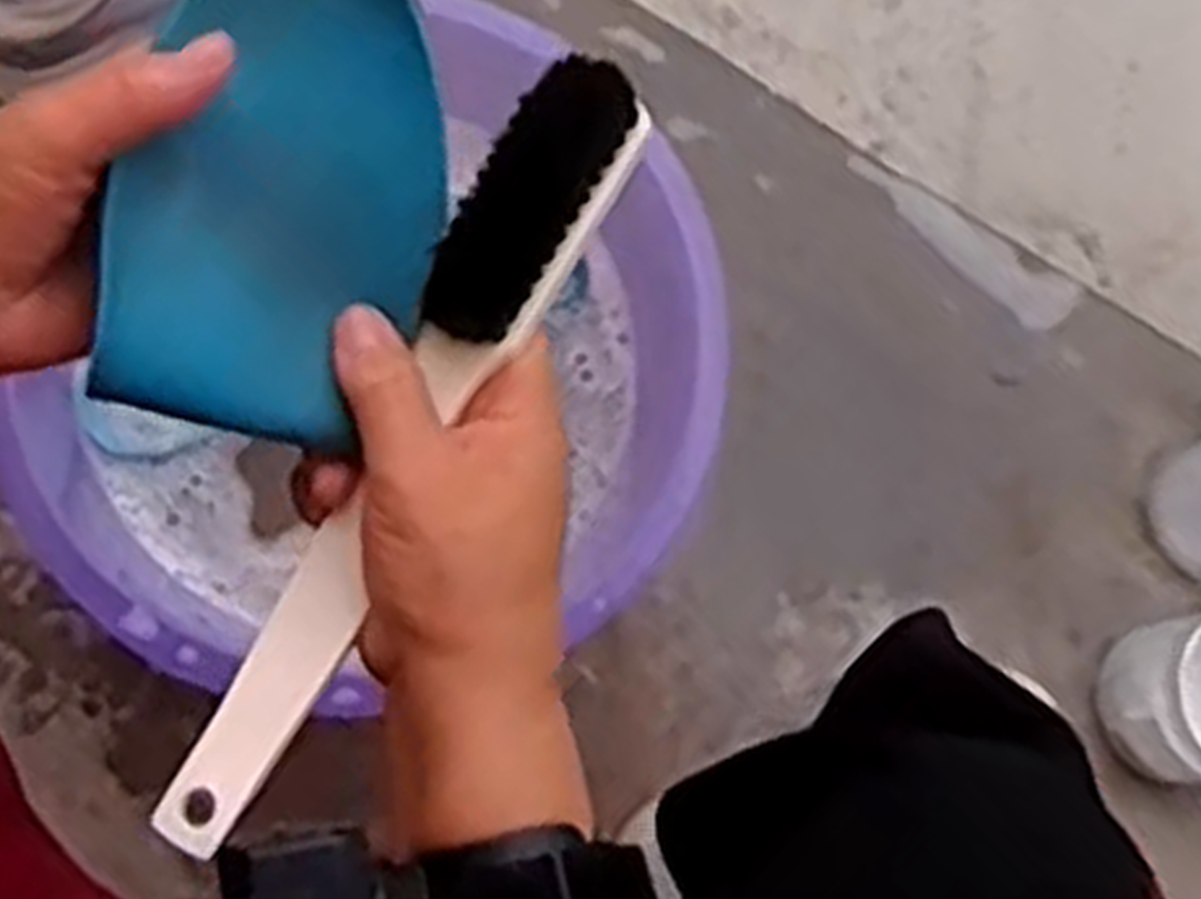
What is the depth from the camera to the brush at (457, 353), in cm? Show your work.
Edge pixels: (618, 69), (158, 838)
Real span parallel to the image plane ≈ 23.5 cm
Apparent span = √((618 − 158)² + (838 − 69)²) = 896 px
Focal length ≈ 1710 px
Depth = focal length × real span / apparent span = 1710 × 23.5 / 896 = 44.8 cm
